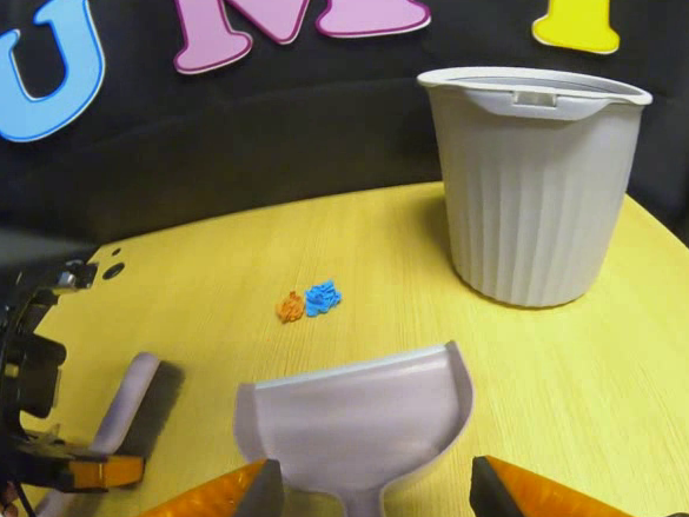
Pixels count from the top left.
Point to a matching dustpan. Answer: (356, 424)
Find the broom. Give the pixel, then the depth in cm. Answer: (130, 406), 29 centimeters
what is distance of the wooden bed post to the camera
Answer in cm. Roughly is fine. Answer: Not found
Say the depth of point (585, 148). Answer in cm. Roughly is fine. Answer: 23 centimeters
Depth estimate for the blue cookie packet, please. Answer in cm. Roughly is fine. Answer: Blue cookie packet not visible
